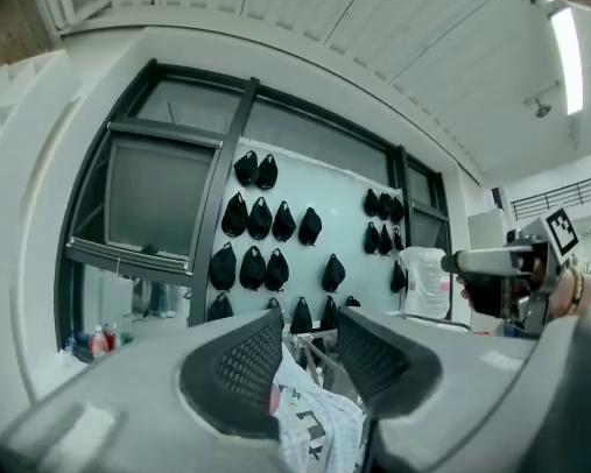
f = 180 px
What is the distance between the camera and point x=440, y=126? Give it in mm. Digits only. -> 1534
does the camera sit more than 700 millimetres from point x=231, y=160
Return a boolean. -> True
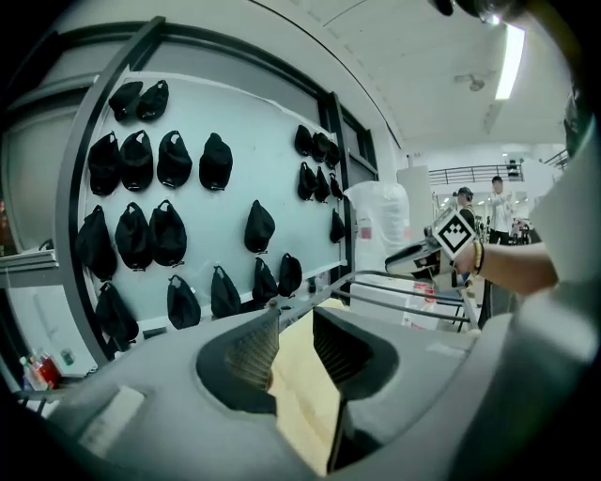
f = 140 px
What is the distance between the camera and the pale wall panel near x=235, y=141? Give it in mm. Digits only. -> 643
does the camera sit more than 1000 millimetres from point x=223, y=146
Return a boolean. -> False
